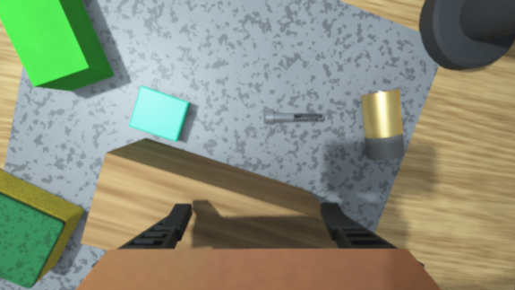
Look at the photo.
To center on the block at (55,42), the arm must translate left.
The planar move that aligns the end effector with the bolt at (290,117) is 3.2 cm to the right and 3.2 cm up.
The in-plane displacement between the gripper axis and the sponge at (13,224) amounts to 19.3 cm to the left and 4.4 cm down.
To bring the tool in line with the block at (159,113), nudge it left.
